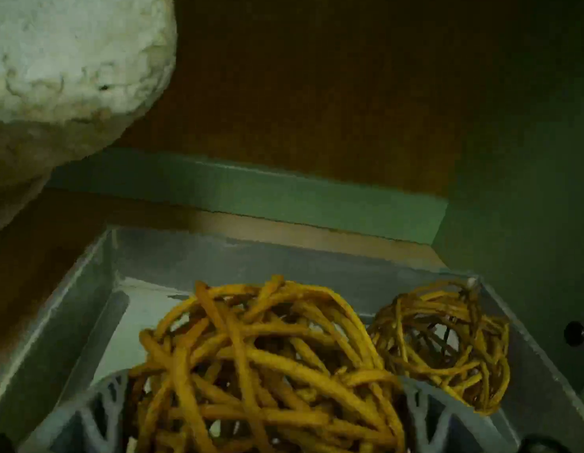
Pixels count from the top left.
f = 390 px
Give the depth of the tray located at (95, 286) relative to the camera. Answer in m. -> approx. 0.215 meters
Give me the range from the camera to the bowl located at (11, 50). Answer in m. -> approx. 0.181 meters
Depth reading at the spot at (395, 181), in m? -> approx. 0.429 meters
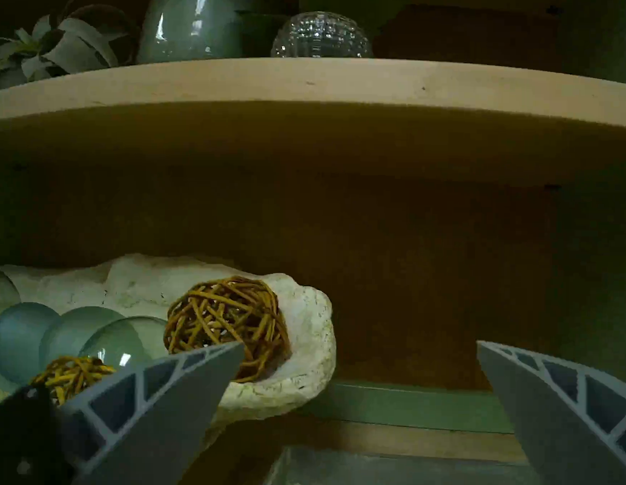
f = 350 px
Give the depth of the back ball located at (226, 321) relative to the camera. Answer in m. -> approx. 0.227 meters
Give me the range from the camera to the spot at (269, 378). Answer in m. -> approx. 0.234 meters
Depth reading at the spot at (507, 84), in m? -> approx. 0.188 meters
